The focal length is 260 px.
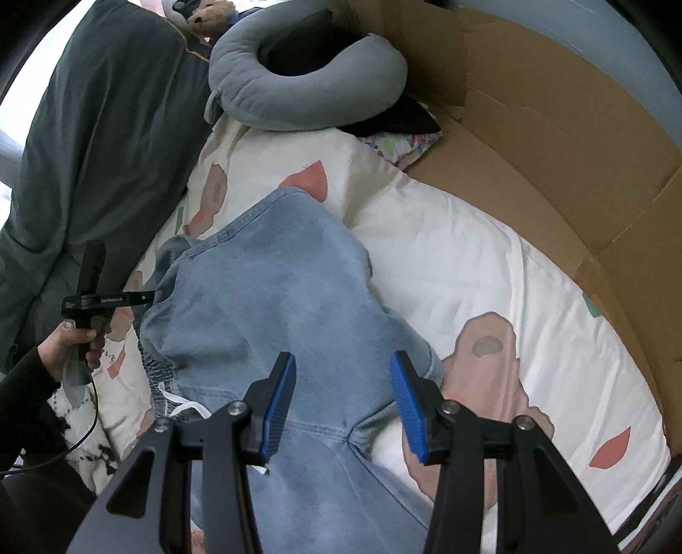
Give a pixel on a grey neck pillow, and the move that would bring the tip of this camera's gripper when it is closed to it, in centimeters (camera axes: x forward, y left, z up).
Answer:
[307,85], offset (12.0, 4.5, 28.8)

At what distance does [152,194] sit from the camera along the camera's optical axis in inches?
14.32

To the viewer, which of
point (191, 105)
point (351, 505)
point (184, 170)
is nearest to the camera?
point (351, 505)

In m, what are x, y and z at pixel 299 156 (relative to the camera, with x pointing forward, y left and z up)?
(0.310, 0.057, 0.175)

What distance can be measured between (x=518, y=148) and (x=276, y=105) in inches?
13.34

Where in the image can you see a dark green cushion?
[98,141]

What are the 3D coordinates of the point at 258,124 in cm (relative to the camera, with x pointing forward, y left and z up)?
(28.7, 11.2, 22.1)

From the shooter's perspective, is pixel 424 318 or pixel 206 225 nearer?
pixel 424 318

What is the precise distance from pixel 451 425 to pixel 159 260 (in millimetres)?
411

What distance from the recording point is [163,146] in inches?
12.23

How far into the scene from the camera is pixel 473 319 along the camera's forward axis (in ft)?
0.851

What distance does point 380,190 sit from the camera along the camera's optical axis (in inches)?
12.30

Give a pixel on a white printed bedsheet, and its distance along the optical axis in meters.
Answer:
(460, 264), 0.278 meters

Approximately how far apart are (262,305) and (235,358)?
0.267ft

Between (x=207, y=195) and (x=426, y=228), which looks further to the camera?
(x=207, y=195)

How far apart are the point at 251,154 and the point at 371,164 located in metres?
0.181

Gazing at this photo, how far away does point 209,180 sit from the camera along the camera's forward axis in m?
0.372

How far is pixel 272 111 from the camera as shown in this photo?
0.266 meters

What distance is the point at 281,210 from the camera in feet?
0.902

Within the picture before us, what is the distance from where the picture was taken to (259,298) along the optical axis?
0.848 feet
